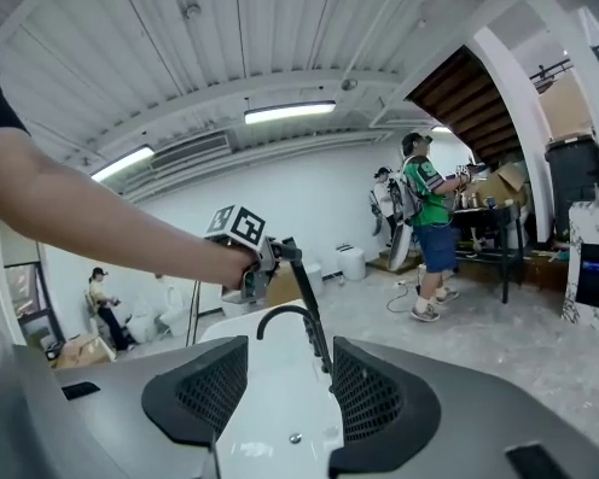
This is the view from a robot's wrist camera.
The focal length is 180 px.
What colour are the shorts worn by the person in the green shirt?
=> Blue
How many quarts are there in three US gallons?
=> There are 12 quarts in three US gallons.
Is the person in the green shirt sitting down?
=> No, that person is standing.
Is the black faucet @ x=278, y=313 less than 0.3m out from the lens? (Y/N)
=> N
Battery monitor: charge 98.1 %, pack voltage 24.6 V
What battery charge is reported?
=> 98.1 %
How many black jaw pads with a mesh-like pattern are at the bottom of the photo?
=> Two
